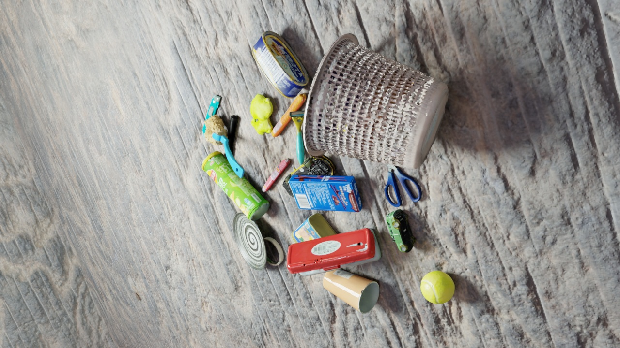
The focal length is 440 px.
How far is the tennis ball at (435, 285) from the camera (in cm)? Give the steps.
Edges: (420, 287), (455, 287)
Actual size across the line of sight ≈ 7.0 cm
Apparent size = 455 - 420 = 35 px
Depth = focal length × actual size / apparent size = 440 × 7.0 / 35 = 88.0 cm
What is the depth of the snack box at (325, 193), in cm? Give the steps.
Edges: (292, 192), (359, 194)
Actual size across the line of sight ≈ 15.2 cm
Apparent size = √((359 - 292)² + (194 - 192)²) = 67 px
Depth = focal length × actual size / apparent size = 440 × 15.2 / 67 = 99.8 cm
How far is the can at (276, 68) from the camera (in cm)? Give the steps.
Edges: (259, 38), (299, 92)
Actual size across the line of sight ≈ 14.5 cm
Apparent size = √((299 - 259)² + (92 - 38)²) = 67 px
Depth = focal length × actual size / apparent size = 440 × 14.5 / 67 = 95.2 cm
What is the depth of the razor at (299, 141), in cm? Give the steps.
Edges: (293, 111), (303, 163)
Actual size across the line of sight ≈ 12.3 cm
Apparent size = √((303 - 293)² + (163 - 111)²) = 53 px
Depth = focal length × actual size / apparent size = 440 × 12.3 / 53 = 102.1 cm
